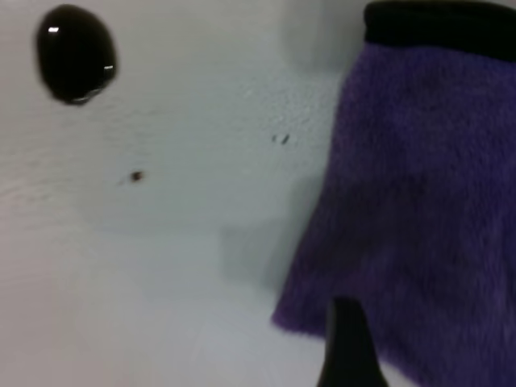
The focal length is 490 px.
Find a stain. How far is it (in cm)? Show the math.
Pixel: (76, 52)
Edge pixels: (45, 15), (101, 91)
Span in pixels = √((101 − 45)² + (91 − 15)²) = 94 px
Physical span ≈ 3.2 cm
Depth = focal length × physical span / span in pixels = 490 × 3.2 / 94 = 16.7 cm
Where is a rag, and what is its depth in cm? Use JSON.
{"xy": [419, 201], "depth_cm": 17.0}
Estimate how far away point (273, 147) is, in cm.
17.6
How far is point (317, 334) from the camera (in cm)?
18.5
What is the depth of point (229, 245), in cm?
18.5
